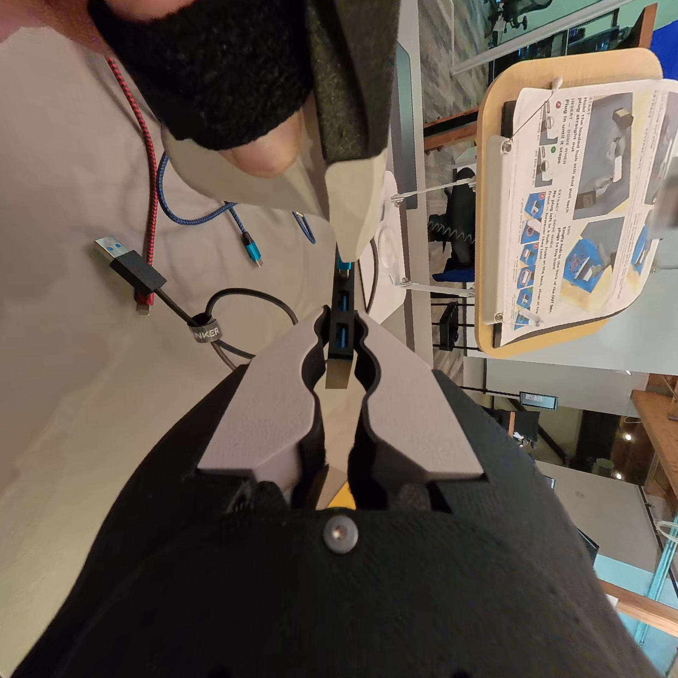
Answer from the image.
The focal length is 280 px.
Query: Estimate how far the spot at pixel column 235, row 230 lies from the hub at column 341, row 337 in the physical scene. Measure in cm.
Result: 17.2 centimeters
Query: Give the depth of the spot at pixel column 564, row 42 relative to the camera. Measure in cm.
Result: 461.5 centimeters
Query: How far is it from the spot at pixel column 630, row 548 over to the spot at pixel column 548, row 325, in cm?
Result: 745.2 centimeters
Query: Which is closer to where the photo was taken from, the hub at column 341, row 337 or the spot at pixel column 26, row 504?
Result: the hub at column 341, row 337
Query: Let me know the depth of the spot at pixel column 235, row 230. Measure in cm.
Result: 23.6 centimeters
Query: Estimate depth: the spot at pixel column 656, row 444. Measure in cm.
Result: 476.8 centimeters
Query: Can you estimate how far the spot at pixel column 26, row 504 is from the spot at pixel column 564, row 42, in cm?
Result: 765.2 centimeters
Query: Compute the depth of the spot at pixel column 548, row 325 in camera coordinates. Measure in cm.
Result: 41.5 centimeters
